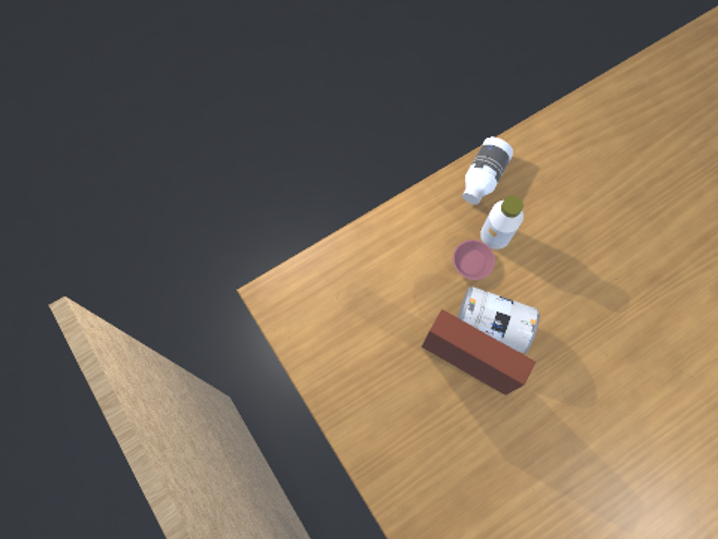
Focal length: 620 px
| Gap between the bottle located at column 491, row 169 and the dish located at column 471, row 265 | 6.1 cm |
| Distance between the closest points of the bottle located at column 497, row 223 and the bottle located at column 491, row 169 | 3.0 cm |
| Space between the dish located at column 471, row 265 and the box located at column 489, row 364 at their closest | 9.2 cm |
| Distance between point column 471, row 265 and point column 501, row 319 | 12.9 cm |
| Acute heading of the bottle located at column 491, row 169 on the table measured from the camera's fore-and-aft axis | 29 deg |
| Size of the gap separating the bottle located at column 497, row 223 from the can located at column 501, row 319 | 8.8 cm |
